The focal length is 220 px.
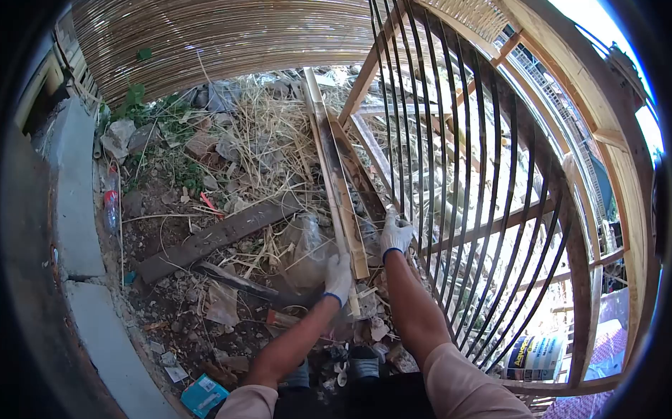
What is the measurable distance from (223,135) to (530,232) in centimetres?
192.8

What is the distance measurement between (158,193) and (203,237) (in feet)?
0.76

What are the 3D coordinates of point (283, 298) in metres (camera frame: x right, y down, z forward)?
(-0.142, 0.243, 0.548)

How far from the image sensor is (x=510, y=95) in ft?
0.97

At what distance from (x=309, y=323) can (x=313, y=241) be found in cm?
25.2

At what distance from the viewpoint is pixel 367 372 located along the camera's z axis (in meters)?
0.53

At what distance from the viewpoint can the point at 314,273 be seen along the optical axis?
0.58m

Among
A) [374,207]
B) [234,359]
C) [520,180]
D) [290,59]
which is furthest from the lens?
[520,180]

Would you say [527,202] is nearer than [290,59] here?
Yes

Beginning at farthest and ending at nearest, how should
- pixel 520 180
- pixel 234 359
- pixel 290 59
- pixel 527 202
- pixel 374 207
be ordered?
pixel 520 180, pixel 290 59, pixel 374 207, pixel 234 359, pixel 527 202

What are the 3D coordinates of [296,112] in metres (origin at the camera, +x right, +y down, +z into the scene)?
(-0.156, -0.378, 0.790)

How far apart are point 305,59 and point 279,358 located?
1142mm

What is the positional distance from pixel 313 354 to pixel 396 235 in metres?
0.41

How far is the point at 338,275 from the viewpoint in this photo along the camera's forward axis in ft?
1.63

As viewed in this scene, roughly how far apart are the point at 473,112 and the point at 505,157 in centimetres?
45.2

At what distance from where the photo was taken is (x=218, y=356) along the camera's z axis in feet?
1.37

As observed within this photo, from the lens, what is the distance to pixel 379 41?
0.49 meters

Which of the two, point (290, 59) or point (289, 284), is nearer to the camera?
point (289, 284)

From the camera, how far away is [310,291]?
570 mm

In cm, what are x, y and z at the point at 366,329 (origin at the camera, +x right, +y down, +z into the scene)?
(9.4, 37.3, 60.5)

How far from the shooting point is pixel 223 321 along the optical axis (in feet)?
1.56

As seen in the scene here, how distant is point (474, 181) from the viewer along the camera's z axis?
1100 millimetres
